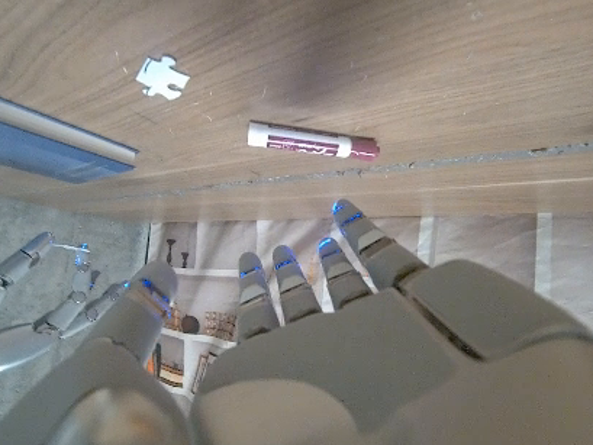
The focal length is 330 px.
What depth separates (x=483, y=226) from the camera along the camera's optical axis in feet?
1.72

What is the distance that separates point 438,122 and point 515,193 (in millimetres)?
238

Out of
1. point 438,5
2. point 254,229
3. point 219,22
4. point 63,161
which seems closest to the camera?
point 438,5

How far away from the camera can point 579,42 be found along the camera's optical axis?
0.578 feet

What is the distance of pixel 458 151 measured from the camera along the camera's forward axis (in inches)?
13.15

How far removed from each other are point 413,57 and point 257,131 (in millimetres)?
153

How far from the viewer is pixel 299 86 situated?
0.24m

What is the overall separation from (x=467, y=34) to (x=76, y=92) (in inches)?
12.03

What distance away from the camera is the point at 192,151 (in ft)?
1.37

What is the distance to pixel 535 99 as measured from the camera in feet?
0.76

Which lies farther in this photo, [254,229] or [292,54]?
[254,229]

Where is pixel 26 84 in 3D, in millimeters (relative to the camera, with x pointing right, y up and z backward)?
(-231, 108, -282)

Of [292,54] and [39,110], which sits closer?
[292,54]

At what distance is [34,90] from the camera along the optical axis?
29.2cm

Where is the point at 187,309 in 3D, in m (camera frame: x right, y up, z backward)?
(-0.307, -0.227, -0.912)

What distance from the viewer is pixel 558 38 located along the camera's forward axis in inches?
6.86

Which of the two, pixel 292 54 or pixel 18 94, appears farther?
pixel 18 94

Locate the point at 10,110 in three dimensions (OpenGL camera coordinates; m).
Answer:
(-0.281, 0.100, -0.323)

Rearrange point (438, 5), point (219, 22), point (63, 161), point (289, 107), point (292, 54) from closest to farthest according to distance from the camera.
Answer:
point (438, 5) → point (219, 22) → point (292, 54) → point (289, 107) → point (63, 161)

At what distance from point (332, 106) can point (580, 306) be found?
1.456ft

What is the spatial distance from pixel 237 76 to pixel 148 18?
67 millimetres

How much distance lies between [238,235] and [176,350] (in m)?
0.37

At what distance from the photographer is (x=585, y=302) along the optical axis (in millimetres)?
439
